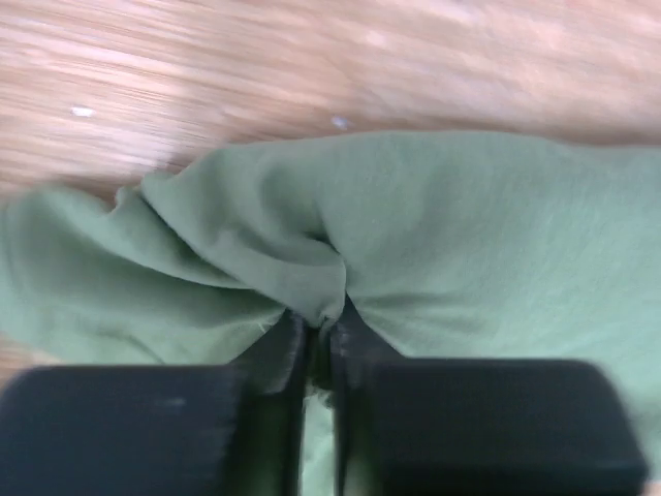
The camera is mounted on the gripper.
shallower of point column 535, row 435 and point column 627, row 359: Point column 535, row 435.
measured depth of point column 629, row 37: 13 centimetres.
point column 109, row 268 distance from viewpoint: 14 centimetres.
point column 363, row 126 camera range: 13 centimetres.
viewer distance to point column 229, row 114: 13 centimetres.
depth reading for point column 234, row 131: 13 centimetres.
